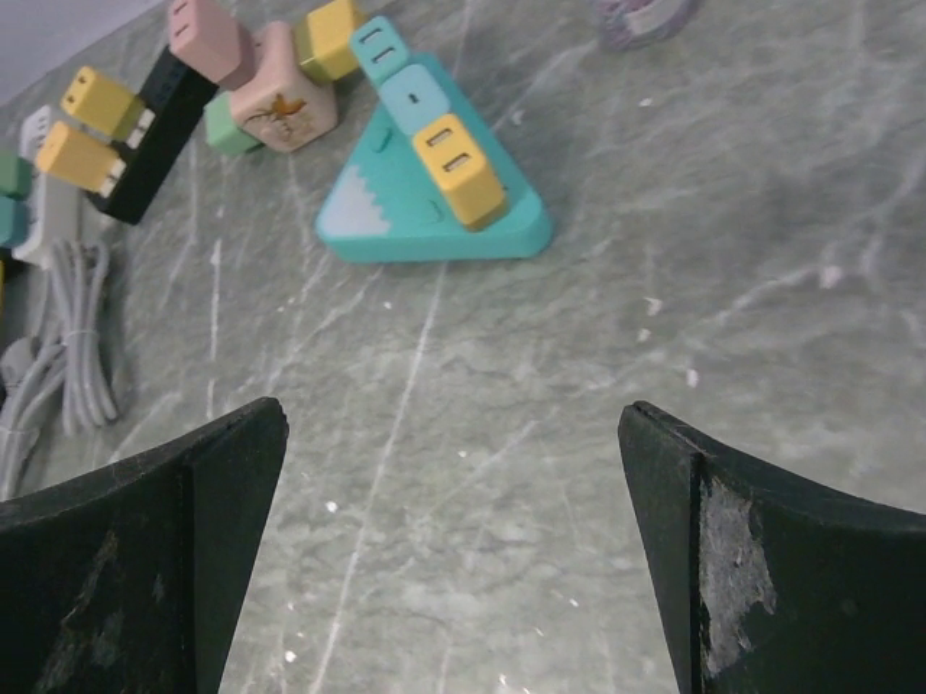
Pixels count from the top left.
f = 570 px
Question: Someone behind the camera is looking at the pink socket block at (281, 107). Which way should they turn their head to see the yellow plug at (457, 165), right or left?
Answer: Right

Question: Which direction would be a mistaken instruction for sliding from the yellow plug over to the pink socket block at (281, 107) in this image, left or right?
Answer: Right

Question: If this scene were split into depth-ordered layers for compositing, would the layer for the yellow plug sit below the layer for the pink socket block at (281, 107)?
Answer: No

